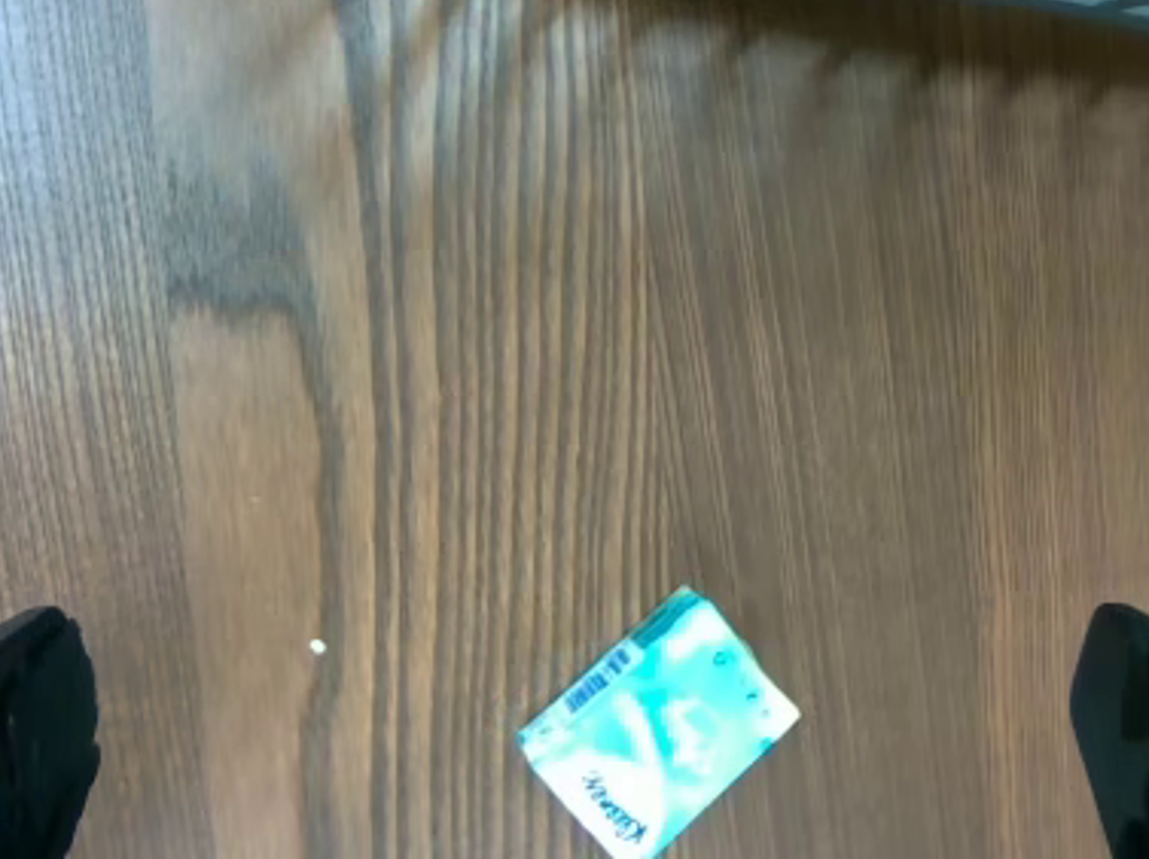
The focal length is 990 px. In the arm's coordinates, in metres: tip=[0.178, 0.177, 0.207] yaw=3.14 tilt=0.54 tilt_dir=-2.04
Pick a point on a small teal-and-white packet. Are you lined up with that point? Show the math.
Small teal-and-white packet: at (659, 723)
Spot straight below the gripper: (396, 434)
Error right in the picture ≈ 0.079 m
Error up in the picture ≈ -0.089 m
Picture right, in the arm's axes = (cos(yaw), sin(yaw)) = (cos(3.14), sin(3.14)) = (-1.000, 0.002)
Picture up, in the arm's axes = (-sin(yaw), cos(yaw)) = (-0.002, -1.000)
Move = error right × picture right + error up × picture up = 0.079 × (-1.000, 0.002) + (-0.089) × (-0.002, -1.000) = (-0.079, 0.089) m
New position = tip + move = (0.178, 0.177) + (-0.079, 0.089) = (0.099, 0.266) m
Length of the move = √((-0.079)² + 0.089²) = 0.119 m
Lined up (within 0.02 m)? 0.119 ≥ 0.02, so no
